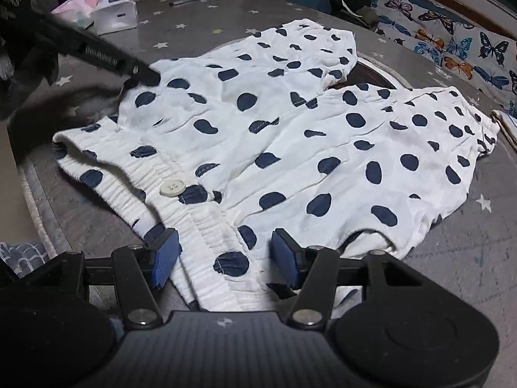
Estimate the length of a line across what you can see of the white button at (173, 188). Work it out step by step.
Physical span ~ 1.7 cm
Edges: (159, 188), (185, 188)
Apparent span = 185 - 159 = 26 px
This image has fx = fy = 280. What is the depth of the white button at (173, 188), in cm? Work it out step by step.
Distance = focal length * physical span / apparent span = 280 * 1.7 / 26 = 18.3 cm
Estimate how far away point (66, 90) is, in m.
0.312
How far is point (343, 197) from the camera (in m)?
0.185
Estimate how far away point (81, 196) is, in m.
0.200
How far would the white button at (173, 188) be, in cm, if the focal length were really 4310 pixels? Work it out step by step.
Distance = focal length * physical span / apparent span = 4310 * 1.7 / 26 = 281.8 cm
